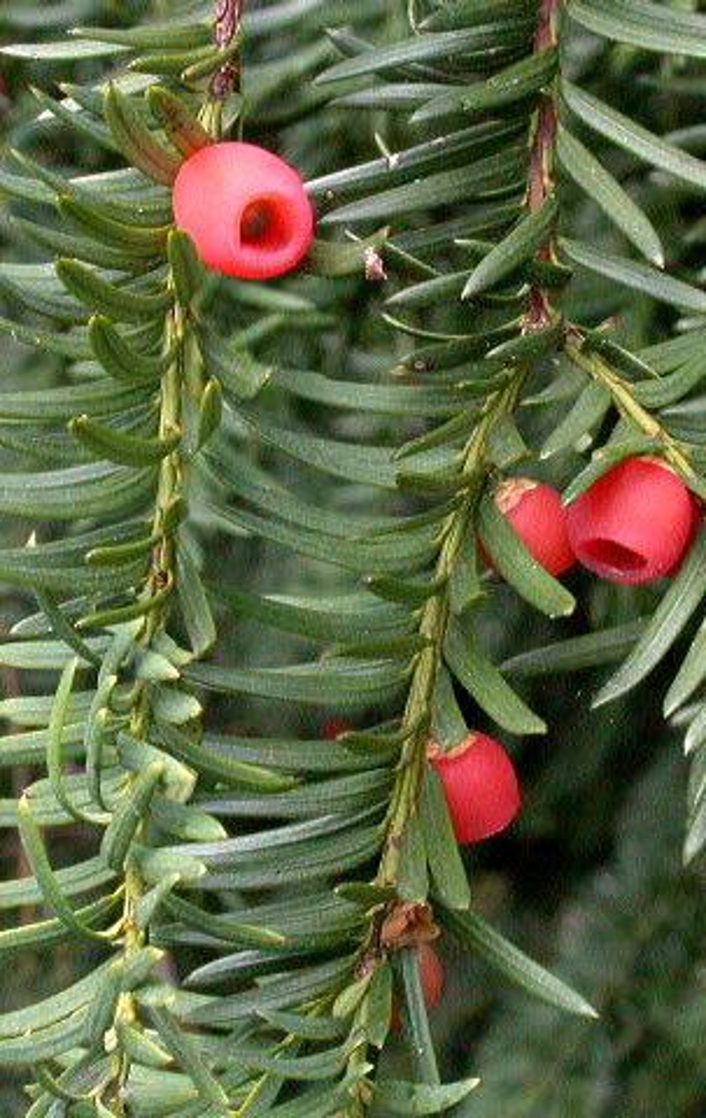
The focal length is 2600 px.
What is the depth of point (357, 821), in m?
0.19
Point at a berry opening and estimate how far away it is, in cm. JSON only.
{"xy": [613, 555], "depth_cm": 18.9}
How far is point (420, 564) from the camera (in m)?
0.19
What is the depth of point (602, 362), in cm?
18.9
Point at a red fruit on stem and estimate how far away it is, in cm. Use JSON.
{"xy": [243, 210], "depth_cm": 17.6}
